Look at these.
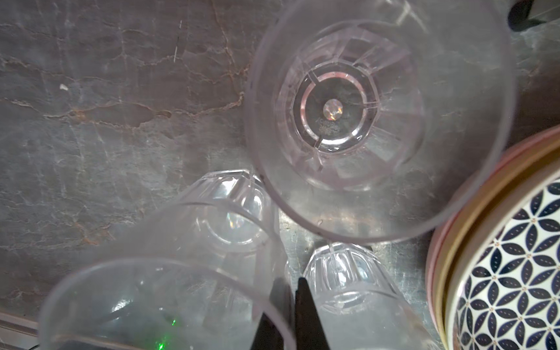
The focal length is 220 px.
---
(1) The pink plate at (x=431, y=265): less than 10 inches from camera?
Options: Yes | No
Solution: Yes
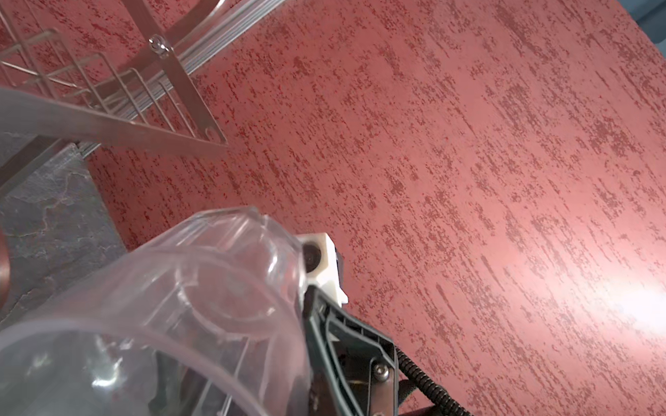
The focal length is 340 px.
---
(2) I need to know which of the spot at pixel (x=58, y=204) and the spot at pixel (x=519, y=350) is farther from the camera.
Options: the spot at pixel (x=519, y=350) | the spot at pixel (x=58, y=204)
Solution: the spot at pixel (x=519, y=350)
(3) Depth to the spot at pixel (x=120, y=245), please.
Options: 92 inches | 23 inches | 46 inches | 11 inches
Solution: 23 inches
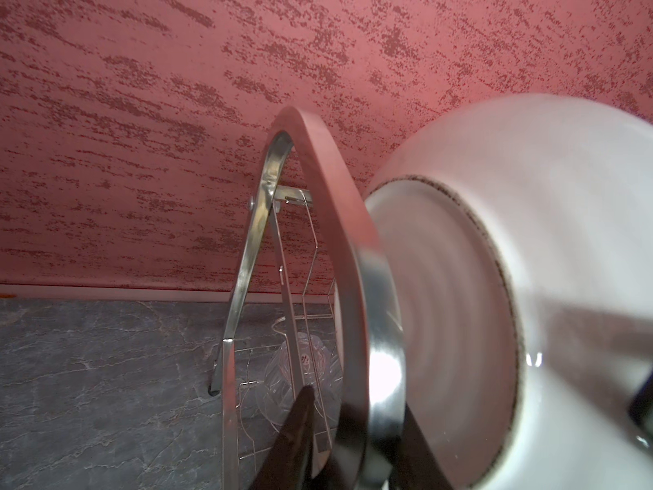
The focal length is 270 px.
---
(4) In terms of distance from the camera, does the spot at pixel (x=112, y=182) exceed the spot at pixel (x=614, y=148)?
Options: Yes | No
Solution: Yes
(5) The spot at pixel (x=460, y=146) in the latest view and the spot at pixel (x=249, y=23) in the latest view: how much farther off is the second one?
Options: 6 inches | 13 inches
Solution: 6 inches
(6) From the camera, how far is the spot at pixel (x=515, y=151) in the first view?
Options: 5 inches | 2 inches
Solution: 5 inches
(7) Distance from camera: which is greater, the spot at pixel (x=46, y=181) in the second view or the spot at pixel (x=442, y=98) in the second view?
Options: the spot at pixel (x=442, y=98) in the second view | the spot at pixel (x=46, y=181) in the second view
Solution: the spot at pixel (x=442, y=98) in the second view
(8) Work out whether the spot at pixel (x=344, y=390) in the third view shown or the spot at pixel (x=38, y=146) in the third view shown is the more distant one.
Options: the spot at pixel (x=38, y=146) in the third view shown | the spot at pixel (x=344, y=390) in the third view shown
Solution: the spot at pixel (x=38, y=146) in the third view shown
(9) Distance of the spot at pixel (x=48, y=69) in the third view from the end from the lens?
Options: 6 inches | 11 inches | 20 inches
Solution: 6 inches
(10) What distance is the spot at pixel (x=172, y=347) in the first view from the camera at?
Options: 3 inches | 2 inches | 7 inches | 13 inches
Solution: 7 inches
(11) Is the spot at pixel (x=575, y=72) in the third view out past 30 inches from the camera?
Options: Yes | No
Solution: No
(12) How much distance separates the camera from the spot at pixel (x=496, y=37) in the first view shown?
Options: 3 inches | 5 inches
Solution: 5 inches
